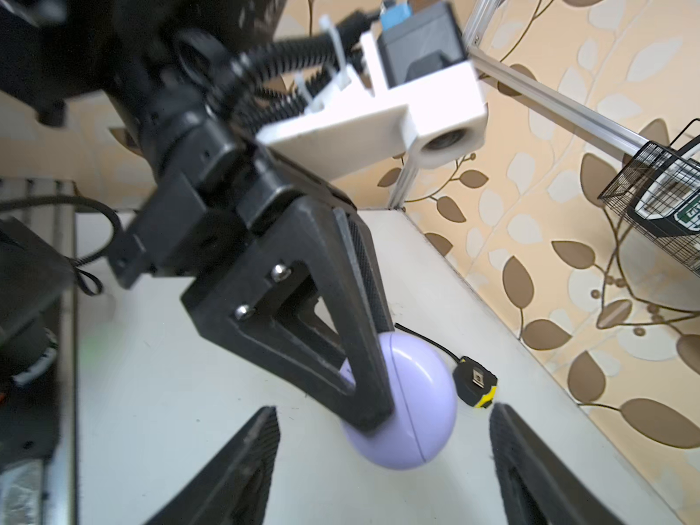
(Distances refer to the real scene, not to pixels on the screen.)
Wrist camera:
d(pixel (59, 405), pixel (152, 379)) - 3 inches
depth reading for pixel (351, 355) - 4 inches
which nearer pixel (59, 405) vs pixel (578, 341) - pixel (59, 405)
